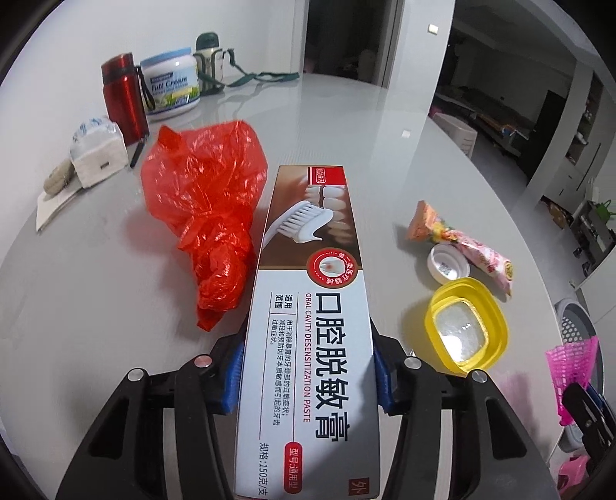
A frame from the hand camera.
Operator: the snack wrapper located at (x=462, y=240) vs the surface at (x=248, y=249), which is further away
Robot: The snack wrapper located at (x=462, y=240)
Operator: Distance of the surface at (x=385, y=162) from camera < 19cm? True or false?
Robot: False
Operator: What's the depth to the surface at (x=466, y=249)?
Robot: 17.4cm
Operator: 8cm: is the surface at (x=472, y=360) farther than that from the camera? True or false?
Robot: True
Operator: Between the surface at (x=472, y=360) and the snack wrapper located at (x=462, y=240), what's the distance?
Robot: 10.2cm
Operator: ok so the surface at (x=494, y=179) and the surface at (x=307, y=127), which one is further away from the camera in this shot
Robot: The surface at (x=494, y=179)
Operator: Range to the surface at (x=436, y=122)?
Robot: 126.6cm
